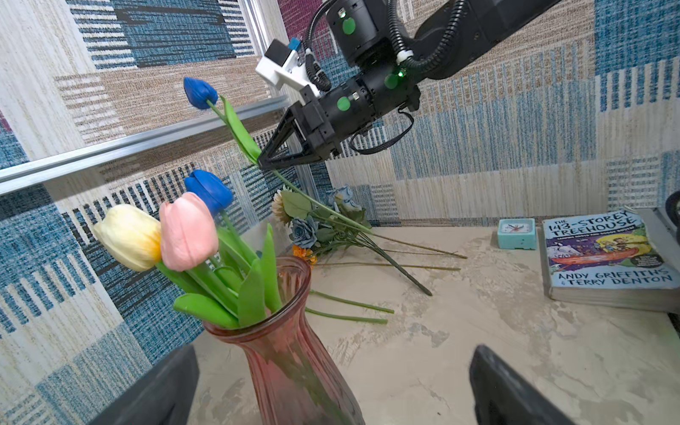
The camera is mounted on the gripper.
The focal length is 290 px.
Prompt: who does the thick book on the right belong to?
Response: i can't tell who owns it just from the photo.

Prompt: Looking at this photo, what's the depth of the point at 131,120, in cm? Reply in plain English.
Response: The depth of the point at 131,120 is 52.9 cm.

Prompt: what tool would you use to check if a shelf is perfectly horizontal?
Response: a spirit level

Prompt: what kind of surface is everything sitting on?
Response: it's a pale, beige tabletop with a mottled, stone-like look.

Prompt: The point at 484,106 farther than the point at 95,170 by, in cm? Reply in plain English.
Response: Along the optical axis, the point at 484,106 is offset behind the point at 95,170 by 11.2 cm.

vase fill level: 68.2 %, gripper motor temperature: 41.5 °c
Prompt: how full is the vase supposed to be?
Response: 68.2 %

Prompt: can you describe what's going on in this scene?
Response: a black robot arm is holding a blue tulip by its stem above a table, near a pinkish glass vase that already has white, pink and blue tulips in it. more flowers lie loose on the table behind, with a small teal clock and a thick book off to the right. the backdrop is a woven-looking pattern in blue, beige and white.

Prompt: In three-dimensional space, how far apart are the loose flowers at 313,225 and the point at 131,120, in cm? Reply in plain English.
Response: Measured in 3D, the distance from the loose flowers at 313,225 to the point at 131,120 is 41.8 cm.

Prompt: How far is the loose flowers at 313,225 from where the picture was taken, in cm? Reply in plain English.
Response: Relative to the camera, the loose flowers at 313,225 sits at a depth of 68.4 cm.

